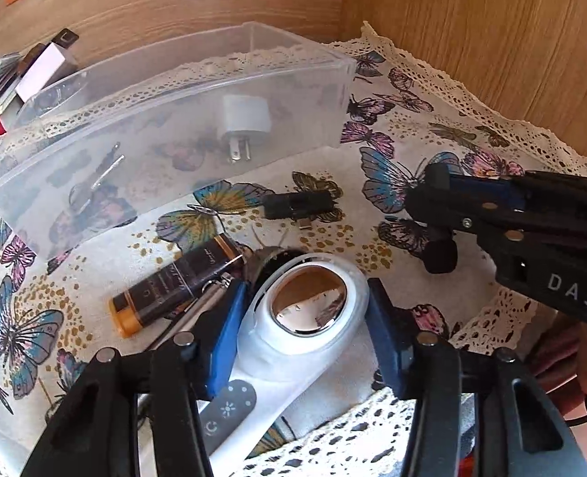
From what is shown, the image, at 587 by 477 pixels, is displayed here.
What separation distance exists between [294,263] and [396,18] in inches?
15.05

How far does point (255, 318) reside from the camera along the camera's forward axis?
3.92 inches

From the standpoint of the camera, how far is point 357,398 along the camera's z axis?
108 millimetres

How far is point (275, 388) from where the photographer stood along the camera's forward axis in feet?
0.31

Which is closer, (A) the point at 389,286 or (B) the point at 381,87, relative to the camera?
(A) the point at 389,286

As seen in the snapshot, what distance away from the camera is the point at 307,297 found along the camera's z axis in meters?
0.10

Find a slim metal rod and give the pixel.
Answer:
[198,312]

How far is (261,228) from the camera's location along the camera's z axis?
0.16 metres

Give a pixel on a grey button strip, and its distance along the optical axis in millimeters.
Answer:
(229, 410), 88 millimeters

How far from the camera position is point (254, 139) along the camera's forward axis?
17.2 centimetres

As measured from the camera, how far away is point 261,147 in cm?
18.1

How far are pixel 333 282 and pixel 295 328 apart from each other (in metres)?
0.02

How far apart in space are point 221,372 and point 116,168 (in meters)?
0.12

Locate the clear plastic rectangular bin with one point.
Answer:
(198,73)

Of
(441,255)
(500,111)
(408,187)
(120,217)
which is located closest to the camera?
(441,255)

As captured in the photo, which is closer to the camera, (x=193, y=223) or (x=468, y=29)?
(x=193, y=223)

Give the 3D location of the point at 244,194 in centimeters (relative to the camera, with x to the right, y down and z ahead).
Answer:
(-3.2, -2.8, 17.6)

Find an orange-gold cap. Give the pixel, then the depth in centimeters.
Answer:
(125,318), 11.5 centimeters

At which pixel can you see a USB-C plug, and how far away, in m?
(297, 206), 0.171 m

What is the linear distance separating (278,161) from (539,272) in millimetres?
178

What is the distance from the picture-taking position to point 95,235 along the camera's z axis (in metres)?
0.15

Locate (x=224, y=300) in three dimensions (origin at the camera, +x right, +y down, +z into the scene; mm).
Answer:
(-25, 23, 98)
